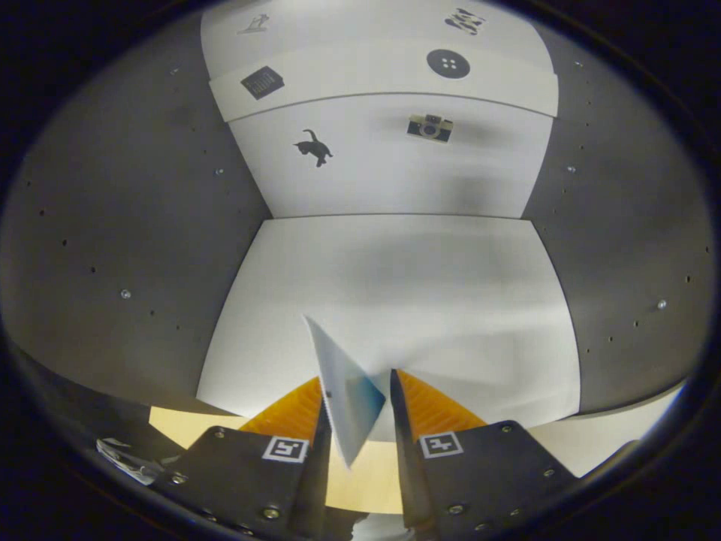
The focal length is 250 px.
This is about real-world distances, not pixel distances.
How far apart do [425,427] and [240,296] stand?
0.20 m

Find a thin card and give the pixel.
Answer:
(348, 391)

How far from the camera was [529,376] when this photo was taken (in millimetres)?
143

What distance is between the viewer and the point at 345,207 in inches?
11.31

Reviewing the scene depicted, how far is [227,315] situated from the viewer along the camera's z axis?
206 mm

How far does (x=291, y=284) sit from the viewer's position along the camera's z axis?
0.22m

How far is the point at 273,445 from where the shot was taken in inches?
2.46

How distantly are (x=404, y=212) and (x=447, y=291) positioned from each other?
0.14m

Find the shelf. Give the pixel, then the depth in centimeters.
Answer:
(417,300), 19.7 centimeters

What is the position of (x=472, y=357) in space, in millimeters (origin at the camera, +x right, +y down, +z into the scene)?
(84, 74, 162)

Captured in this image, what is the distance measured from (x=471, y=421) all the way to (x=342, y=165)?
268mm

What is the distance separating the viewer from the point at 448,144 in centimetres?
20.7

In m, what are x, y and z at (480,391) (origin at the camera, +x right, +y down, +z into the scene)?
(0.088, 0.101, 0.144)

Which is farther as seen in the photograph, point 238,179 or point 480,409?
point 238,179

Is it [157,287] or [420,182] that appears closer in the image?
[157,287]

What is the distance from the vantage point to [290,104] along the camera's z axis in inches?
6.97

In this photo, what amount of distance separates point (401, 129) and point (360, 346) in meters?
0.23

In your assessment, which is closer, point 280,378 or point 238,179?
point 280,378

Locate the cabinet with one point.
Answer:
[124,248]

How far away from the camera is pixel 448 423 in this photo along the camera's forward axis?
0.08 meters
